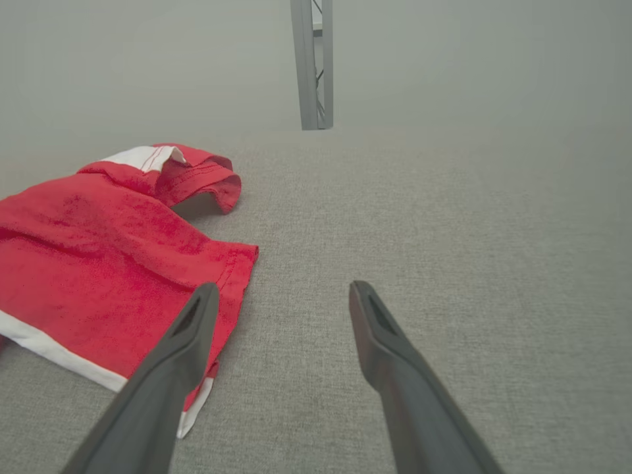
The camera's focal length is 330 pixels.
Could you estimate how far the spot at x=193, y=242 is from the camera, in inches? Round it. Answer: About 8 inches.
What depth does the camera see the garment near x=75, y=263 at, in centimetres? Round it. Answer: About 19 centimetres.
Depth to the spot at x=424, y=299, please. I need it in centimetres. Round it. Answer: About 20 centimetres.
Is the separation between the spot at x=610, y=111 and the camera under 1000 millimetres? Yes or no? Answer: Yes.
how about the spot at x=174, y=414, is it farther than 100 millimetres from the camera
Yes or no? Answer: No.
